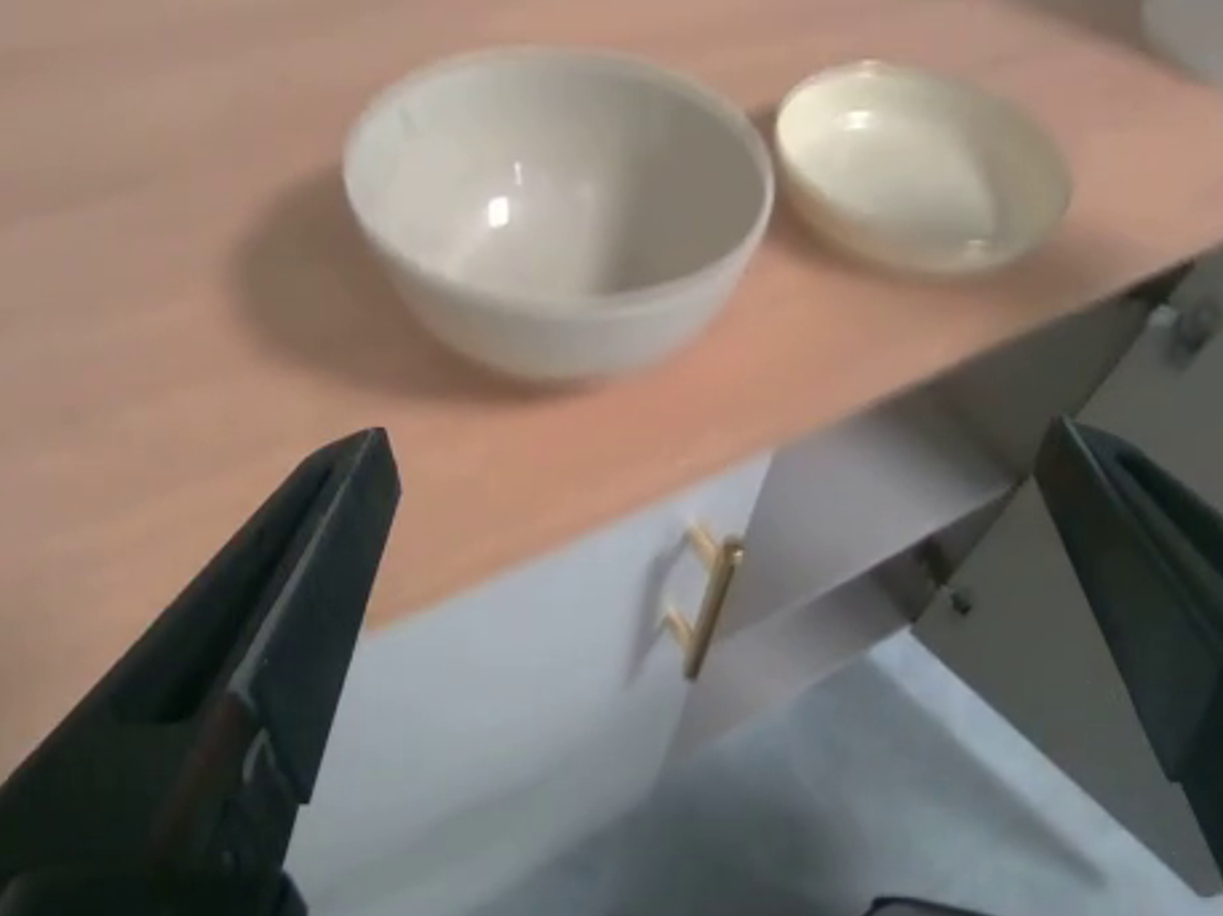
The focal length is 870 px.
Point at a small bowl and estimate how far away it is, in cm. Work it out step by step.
Location: (922, 169)
Opposite edges: (776, 133), (1061, 213)
Apparent size = √((1061 - 776)² + (213 - 133)²) = 296 px
Physical size ≈ 14.0 cm
Depth = focal length × physical size / apparent size = 870 × 14.0 / 296 = 41.1 cm
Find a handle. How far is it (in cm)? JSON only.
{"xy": [722, 551], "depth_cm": 41.9}
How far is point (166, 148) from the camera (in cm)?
38.1
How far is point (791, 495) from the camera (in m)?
0.792
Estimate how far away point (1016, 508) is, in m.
0.842
